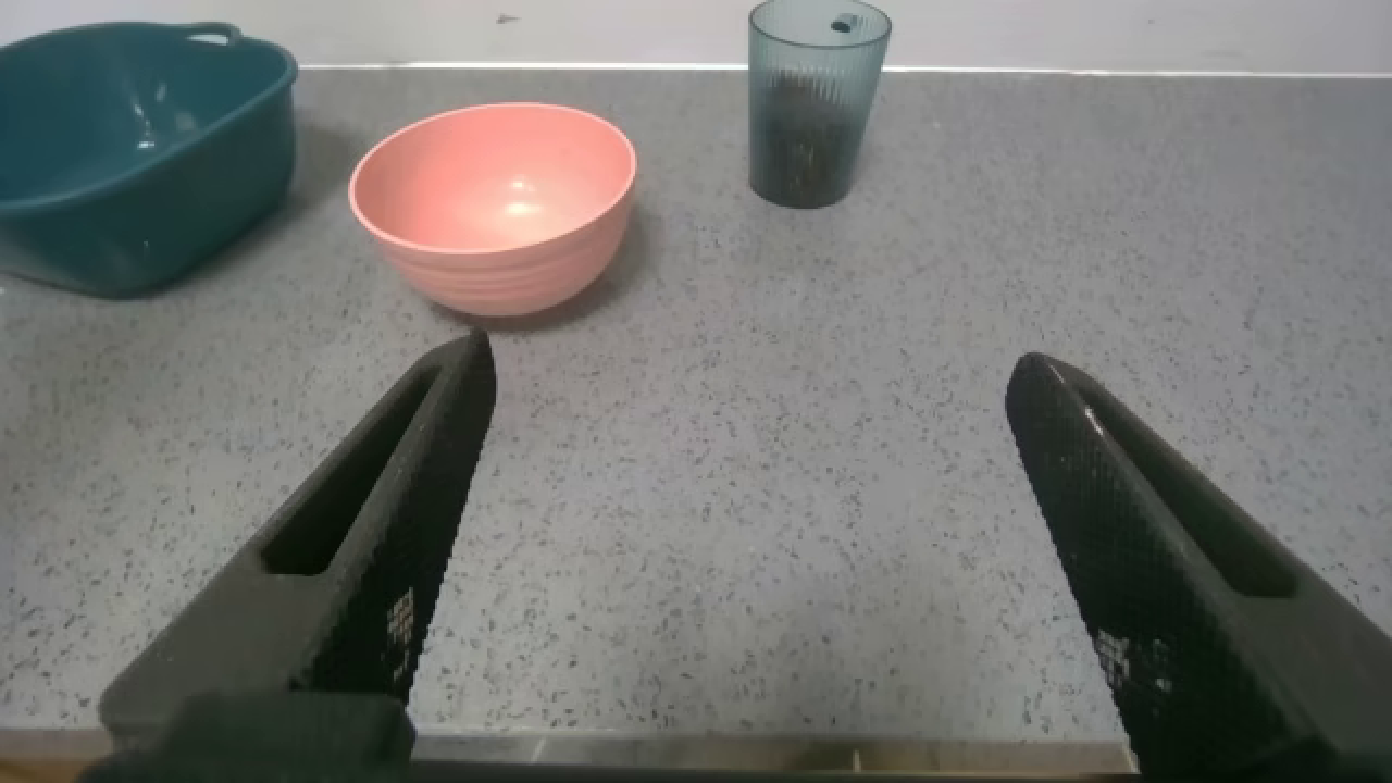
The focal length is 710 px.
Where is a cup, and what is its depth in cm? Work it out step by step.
Location: (790, 129)
Opposite edges: (751, 104), (871, 104)
Size in the image = 871 - 751 = 120 px
Physical size ≈ 7.2 cm
Depth = focal length × physical size / size in the image = 710 × 7.2 / 120 = 42.6 cm
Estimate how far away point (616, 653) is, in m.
0.266
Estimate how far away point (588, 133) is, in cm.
40.6
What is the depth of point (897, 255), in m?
0.435
